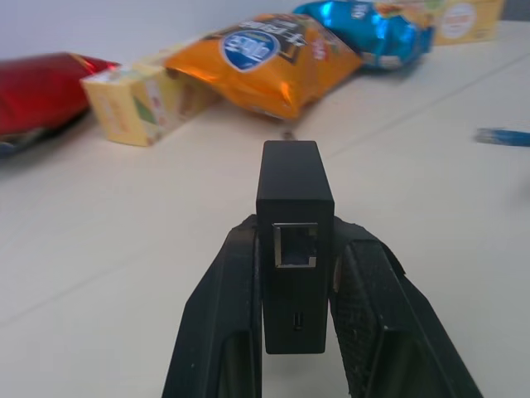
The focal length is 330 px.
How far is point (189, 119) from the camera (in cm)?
36.9
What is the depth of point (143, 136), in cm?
32.5
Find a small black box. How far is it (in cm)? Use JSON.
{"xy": [295, 205], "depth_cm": 7.6}
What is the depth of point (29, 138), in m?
0.309
